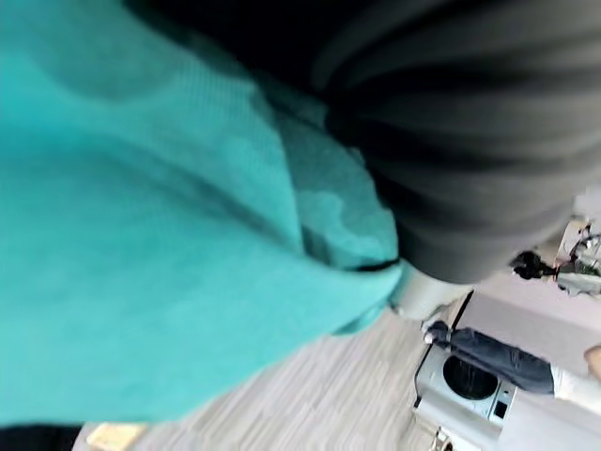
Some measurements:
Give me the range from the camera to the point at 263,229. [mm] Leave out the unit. 61
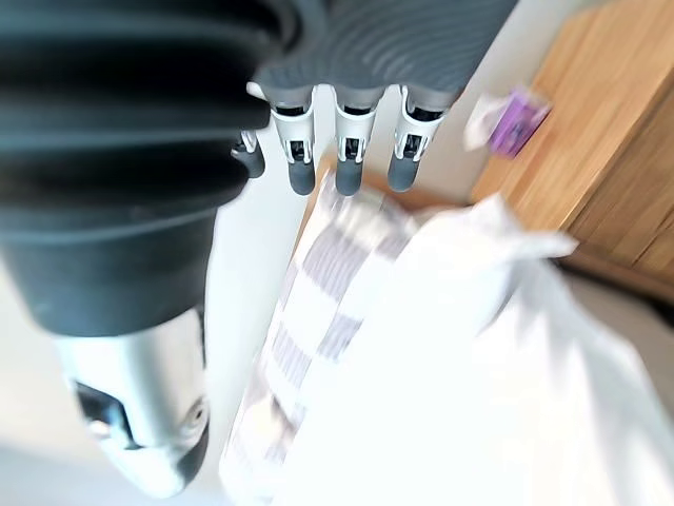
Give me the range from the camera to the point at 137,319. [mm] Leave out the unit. 63
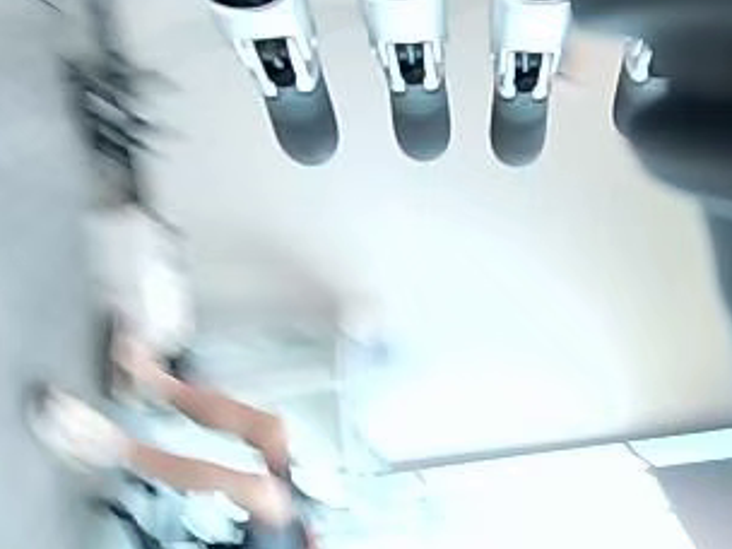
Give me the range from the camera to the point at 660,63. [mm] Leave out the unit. 68
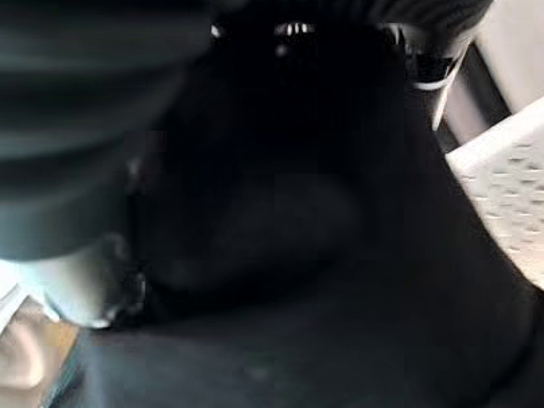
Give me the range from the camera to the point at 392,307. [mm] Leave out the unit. 62
